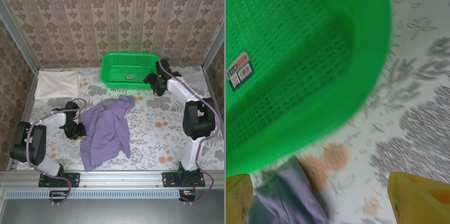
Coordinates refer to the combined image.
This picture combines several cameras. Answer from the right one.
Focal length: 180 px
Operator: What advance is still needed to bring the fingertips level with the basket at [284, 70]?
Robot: around 15.4 centimeters
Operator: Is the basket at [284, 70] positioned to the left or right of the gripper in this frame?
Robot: left
